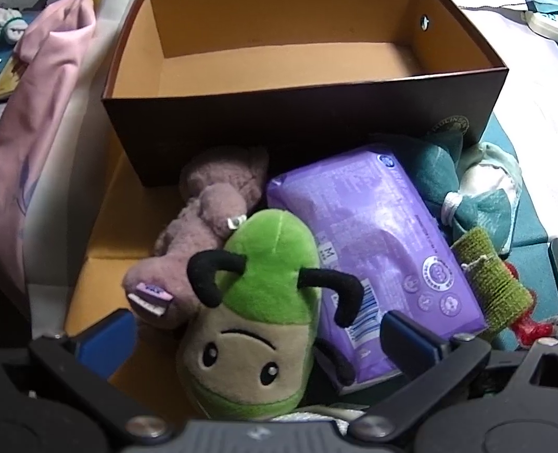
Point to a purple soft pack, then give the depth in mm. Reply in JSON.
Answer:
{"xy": [375, 248], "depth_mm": 234}

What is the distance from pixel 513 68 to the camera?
42.5 centimetres

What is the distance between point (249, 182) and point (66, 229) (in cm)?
21.4

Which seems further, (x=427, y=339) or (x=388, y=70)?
(x=388, y=70)

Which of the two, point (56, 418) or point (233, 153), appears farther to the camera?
point (233, 153)

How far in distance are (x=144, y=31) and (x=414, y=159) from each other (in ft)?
0.97

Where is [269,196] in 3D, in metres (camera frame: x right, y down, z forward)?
(-0.007, -0.021, 0.273)

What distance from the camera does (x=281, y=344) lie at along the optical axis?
0.20 metres

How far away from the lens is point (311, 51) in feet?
1.43

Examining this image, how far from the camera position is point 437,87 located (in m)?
0.26

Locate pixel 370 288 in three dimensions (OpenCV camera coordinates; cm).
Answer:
(5.5, 3.7, 22.6)

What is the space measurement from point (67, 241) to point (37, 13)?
54.1 cm

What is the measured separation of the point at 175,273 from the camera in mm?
204

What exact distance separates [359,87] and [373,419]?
228 millimetres

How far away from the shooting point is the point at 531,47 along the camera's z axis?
0.46 meters

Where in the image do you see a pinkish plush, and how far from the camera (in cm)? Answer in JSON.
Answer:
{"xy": [208, 217], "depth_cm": 23.0}

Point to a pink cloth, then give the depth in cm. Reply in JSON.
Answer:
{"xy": [32, 124], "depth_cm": 35.8}

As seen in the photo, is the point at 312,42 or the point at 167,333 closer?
the point at 167,333

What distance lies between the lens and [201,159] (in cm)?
27.2

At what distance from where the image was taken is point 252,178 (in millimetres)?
274
